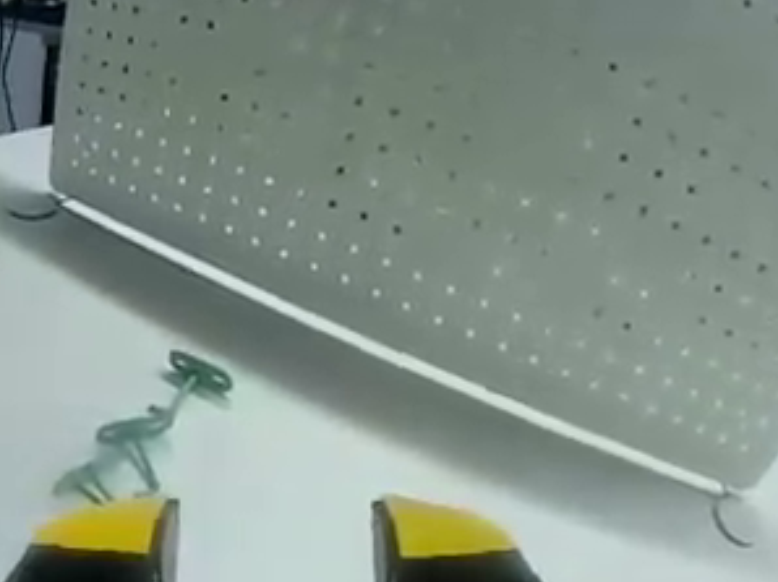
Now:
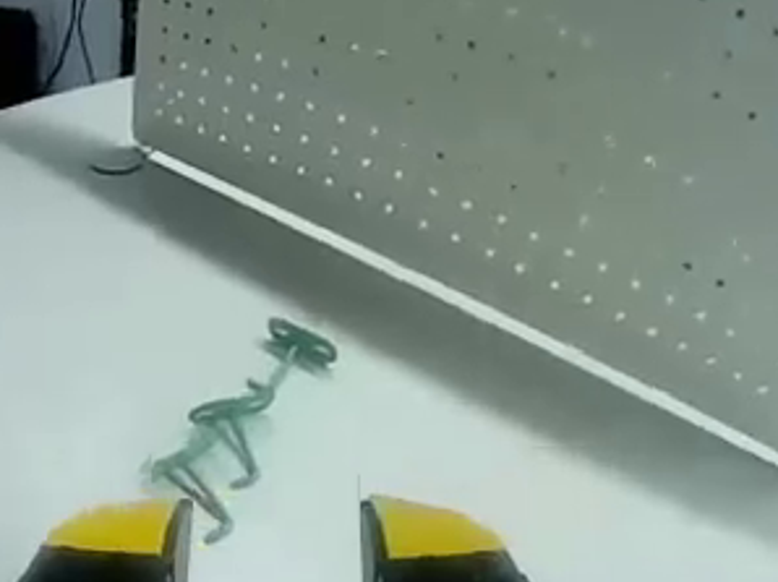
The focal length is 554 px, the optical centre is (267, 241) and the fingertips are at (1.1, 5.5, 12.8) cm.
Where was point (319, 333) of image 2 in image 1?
[217, 364]
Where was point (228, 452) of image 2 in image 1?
[132, 470]
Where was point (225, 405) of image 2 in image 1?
[128, 426]
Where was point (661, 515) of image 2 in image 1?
[557, 525]
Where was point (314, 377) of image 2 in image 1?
[211, 404]
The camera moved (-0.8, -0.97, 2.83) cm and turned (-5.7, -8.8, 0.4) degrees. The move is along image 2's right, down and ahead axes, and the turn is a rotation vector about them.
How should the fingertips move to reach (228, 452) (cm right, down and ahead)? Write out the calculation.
Same point in image 1: (132, 470)
Lens distortion: too large to triangulate
Depth by eye ~ 25.6 cm
Right of the camera ~ -1.9 cm
Down from the camera ~ 10.4 cm
From the fingertips = (right, down, depth) - fingertips = (-1.9, 10.4, 25.6) - (1.1, 5.5, 12.8) = (-3.0, 4.9, 12.8) cm
Is that point where the fingertips would close? no
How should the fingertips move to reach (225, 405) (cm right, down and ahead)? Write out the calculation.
Same point in image 1: (128, 426)
Lens distortion: too large to triangulate
Depth by eye ~ 26.3 cm
Right of the camera ~ -2.1 cm
Down from the camera ~ 8.1 cm
From the fingertips = (right, down, depth) - fingertips = (-2.1, 8.1, 26.3) - (1.1, 5.5, 12.8) = (-3.2, 2.6, 13.5) cm
Is that point where the fingertips would close? no
